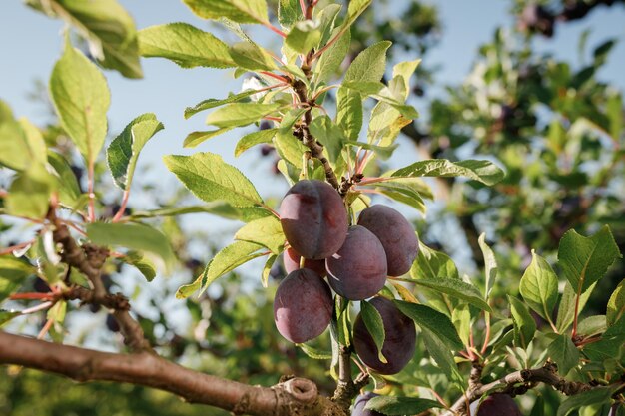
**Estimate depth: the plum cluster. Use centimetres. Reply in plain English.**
In this image, the depth of the plum cluster is roughly 45.0 centimeters.

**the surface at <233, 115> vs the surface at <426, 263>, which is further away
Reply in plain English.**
Seen from the camera, of the surface at <233, 115> and the surface at <426, 263> the further one is the surface at <426, 263>.

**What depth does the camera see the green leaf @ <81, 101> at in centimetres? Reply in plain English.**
The camera is separated from the green leaf @ <81, 101> by 39.8 centimeters.

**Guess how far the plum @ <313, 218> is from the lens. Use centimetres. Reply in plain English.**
The picture puts the plum @ <313, 218> at a depth of 43.9 centimeters.

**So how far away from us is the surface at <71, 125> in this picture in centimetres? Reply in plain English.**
The range from the camera to the surface at <71, 125> is 40.6 centimeters.

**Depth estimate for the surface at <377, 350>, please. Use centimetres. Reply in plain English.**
From the viewpoint of this photo, the surface at <377, 350> is 47.9 centimeters away.

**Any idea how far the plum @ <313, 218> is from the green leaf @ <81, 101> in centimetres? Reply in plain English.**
A straight line from the plum @ <313, 218> to the green leaf @ <81, 101> would be 14.2 centimeters long.

